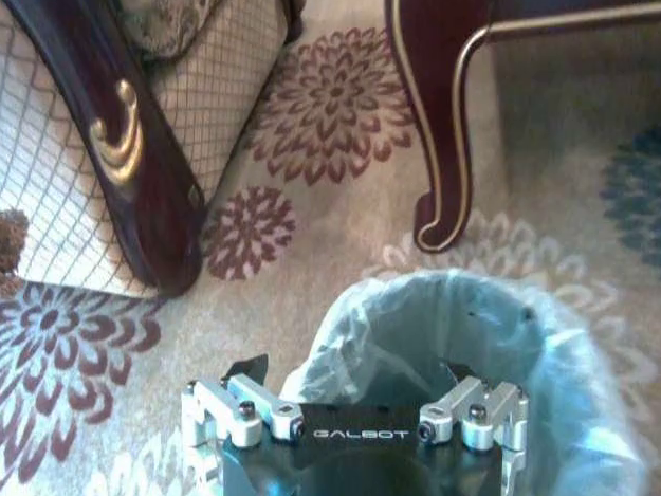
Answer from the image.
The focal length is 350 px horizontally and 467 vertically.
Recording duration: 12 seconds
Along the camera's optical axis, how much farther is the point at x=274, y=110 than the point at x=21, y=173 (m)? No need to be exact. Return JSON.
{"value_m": 0.49}
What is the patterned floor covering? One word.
Carpet
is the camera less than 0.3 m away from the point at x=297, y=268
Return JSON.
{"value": false}
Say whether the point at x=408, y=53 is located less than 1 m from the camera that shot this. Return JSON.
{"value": true}
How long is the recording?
12 seconds
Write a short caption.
A robot gripper hovers over a lined bin beside ornate dark wooden furniture.
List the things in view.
Gripper, lined bin, furniture legs, floral carpet
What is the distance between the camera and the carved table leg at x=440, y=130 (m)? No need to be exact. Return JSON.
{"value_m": 0.52}
